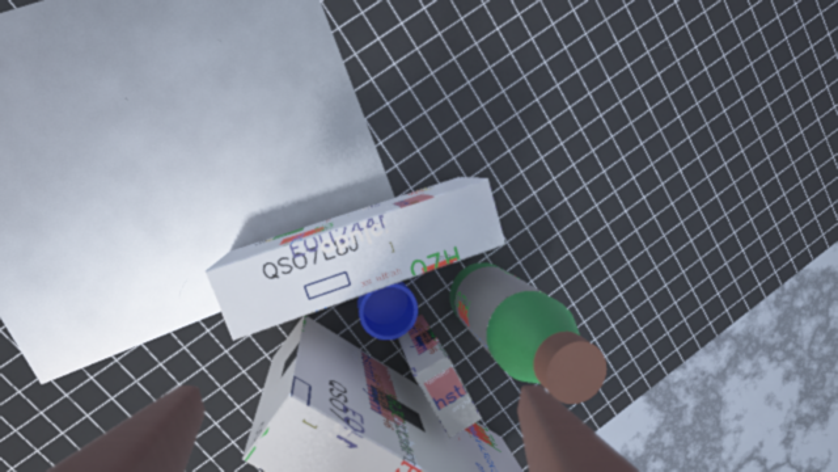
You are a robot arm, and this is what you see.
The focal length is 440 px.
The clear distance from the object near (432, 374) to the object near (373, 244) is 4.5 cm.
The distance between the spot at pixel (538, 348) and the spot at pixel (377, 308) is 13.0 cm.
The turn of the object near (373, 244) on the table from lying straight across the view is 17 deg.
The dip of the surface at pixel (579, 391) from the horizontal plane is 0 deg.
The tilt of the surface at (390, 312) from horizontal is 1 deg.
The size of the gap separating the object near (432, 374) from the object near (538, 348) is 2.2 cm.
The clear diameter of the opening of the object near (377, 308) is 3.3 cm.
